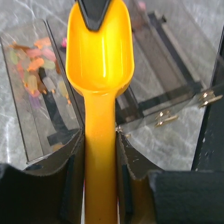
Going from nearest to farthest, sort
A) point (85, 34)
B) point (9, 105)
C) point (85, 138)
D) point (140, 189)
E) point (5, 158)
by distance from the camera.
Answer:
point (140, 189) → point (85, 138) → point (85, 34) → point (5, 158) → point (9, 105)

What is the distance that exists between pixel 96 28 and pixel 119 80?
0.065 metres

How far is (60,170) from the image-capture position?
0.068 m

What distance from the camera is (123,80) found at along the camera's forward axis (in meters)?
0.153

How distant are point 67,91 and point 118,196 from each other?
24.3 cm

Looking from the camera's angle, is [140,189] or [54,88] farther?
[54,88]

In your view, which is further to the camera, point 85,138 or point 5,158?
point 5,158

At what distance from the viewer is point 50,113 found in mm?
314

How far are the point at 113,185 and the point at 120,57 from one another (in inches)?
4.52

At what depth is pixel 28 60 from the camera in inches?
13.21

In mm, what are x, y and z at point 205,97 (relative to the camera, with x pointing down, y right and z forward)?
(-22, 148, 288)

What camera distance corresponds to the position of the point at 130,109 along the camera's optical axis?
0.321m

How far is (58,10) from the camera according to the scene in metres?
0.394

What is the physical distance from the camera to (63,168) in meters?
0.073

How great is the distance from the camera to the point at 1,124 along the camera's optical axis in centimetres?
30.7

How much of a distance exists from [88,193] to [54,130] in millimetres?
202

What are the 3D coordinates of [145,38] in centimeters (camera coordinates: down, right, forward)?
(-15.0, 6.9, 37.3)

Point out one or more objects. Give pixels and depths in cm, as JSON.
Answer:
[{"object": "bowl", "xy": [100, 56], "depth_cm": 18.3}]
